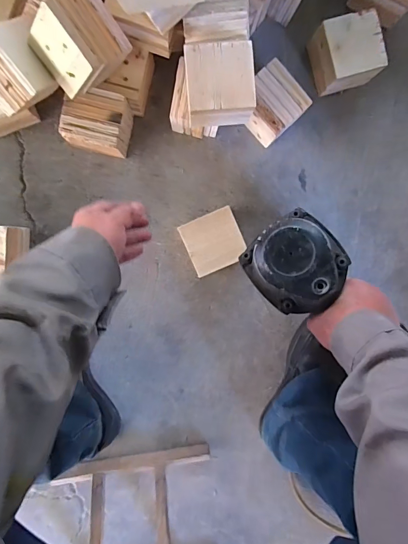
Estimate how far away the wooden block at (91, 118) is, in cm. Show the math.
Opposite edges: (60, 113), (132, 129)
Real size ≈ 12.5 cm
Size in the image = √((132 - 60)² + (129 - 113)²) = 74 px
Focal length ≈ 370 px
Depth = focal length × real size / size in the image = 370 × 12.5 / 74 = 62.5 cm
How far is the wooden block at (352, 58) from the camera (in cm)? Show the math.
Opposite edges: (309, 61), (384, 41)
Real size ≈ 13.4 cm
Size in the image = √((384 - 309)² + (61 - 41)²) = 78 px
Depth = focal length × real size / size in the image = 370 × 13.4 / 78 = 63.6 cm
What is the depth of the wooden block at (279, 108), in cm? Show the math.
Opposite edges: (246, 126), (295, 80)
Real size ≈ 11.7 cm
Size in the image = √((295 - 246)² + (126 - 80)²) = 67 px
Depth = focal length × real size / size in the image = 370 × 11.7 / 67 = 64.6 cm
